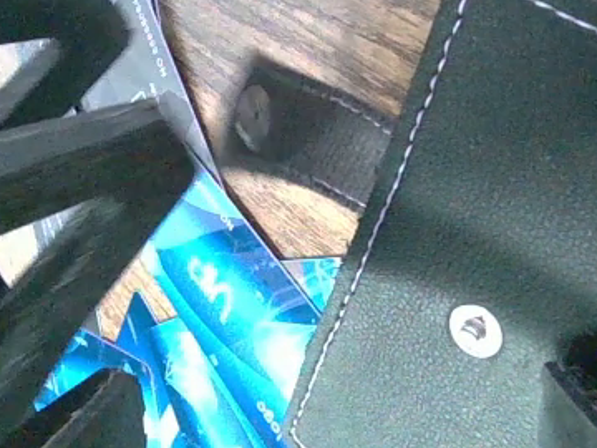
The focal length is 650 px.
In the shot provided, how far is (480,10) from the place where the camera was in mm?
83

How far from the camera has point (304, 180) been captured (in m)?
0.154

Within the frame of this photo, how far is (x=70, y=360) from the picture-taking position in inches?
11.77

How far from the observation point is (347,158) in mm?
142

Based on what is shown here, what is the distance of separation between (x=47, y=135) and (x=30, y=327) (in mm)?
32

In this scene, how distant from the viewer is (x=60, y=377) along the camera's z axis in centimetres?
30.7

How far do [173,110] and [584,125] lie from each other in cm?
13.1

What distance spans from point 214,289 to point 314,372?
0.227 ft

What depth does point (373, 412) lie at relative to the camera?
121 mm

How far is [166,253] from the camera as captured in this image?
20.7 centimetres

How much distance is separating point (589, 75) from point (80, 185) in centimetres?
7.0

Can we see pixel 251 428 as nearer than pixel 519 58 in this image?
No

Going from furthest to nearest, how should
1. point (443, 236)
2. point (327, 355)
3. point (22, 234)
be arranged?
point (22, 234) → point (327, 355) → point (443, 236)

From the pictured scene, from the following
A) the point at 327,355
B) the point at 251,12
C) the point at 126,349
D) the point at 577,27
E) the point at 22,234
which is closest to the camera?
the point at 577,27

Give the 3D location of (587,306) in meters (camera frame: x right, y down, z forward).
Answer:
(0.040, 0.011, 0.087)

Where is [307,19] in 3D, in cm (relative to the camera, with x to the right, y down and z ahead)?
(0.2, -4.6, 14.1)

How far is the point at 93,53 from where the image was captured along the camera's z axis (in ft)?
0.433

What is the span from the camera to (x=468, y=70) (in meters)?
0.087

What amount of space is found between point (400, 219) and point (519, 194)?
0.068ft

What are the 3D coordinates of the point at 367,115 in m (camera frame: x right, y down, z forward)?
(0.015, -0.023, 0.134)

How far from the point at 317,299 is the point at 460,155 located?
7.5 cm

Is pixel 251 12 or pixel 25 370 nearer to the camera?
pixel 25 370

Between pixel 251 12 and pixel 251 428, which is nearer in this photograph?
pixel 251 12
